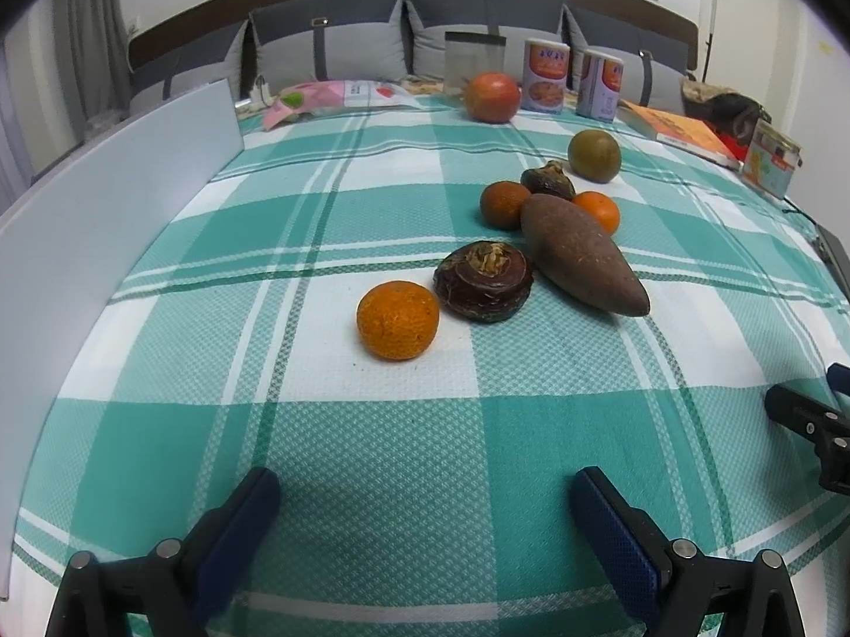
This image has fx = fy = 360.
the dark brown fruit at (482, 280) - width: 3.8cm
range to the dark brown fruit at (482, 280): 14.1cm
